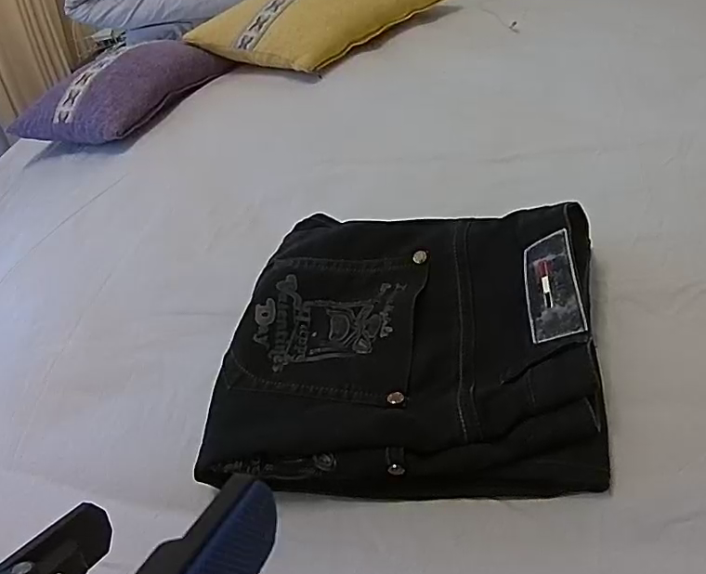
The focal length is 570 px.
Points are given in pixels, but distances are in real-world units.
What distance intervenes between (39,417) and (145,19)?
1578mm

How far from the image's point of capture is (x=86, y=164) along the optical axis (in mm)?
1014

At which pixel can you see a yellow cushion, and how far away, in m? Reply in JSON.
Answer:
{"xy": [320, 15], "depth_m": 1.033}

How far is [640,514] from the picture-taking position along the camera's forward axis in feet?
0.904

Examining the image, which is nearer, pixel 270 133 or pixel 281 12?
pixel 270 133

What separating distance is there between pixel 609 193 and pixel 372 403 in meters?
0.324

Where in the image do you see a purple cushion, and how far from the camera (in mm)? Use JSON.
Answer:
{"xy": [121, 88], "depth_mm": 1057}

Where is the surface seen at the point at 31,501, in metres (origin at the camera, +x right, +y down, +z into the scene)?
(-0.296, 0.175, 0.421)

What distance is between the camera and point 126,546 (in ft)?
1.184

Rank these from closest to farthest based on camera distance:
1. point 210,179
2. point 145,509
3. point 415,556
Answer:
1. point 415,556
2. point 145,509
3. point 210,179

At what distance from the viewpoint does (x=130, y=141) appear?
1033 mm

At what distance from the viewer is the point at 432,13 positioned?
1202 millimetres

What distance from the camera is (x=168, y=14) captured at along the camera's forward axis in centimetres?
163.3

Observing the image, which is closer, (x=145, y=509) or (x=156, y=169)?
(x=145, y=509)

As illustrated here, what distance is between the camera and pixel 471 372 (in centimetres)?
36.7

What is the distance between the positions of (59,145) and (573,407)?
128.8cm

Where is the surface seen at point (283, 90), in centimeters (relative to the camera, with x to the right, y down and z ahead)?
(-13.8, -35.0, 99.2)

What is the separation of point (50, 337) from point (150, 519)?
12.84 inches

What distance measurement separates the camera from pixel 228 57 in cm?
114.4
